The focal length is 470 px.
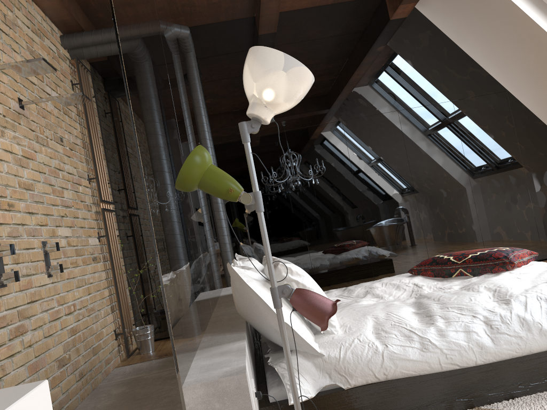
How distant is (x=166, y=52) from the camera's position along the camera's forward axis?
320 cm

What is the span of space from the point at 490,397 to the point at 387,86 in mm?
4058

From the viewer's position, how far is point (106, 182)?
474 cm

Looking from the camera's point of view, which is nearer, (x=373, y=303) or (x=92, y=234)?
(x=373, y=303)

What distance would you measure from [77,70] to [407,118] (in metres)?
3.54

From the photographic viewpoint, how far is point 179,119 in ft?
10.5

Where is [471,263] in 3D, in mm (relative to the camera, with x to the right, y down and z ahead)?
(1295, 386, 3099)

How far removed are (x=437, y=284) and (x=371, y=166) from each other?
2.50 metres

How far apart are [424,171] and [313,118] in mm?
1407

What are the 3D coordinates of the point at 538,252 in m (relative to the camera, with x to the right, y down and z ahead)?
(3.04, 0.54, 5.44)

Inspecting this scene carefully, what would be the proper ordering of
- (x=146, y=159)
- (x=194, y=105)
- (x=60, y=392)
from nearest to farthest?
(x=146, y=159), (x=60, y=392), (x=194, y=105)

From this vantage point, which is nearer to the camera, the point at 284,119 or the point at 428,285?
the point at 428,285

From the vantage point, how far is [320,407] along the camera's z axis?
202 cm

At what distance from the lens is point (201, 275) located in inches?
105

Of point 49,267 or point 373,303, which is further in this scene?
point 49,267

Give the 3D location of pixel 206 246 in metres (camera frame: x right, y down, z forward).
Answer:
(-0.48, 0.30, 3.39)

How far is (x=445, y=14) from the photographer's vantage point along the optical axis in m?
5.26

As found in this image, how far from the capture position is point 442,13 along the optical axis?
17.3ft

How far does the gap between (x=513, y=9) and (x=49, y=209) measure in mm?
4476

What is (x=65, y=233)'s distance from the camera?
11.8 ft

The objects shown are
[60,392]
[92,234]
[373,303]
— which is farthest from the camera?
[92,234]

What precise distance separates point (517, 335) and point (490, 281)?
597 millimetres

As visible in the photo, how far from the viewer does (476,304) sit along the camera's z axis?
226cm
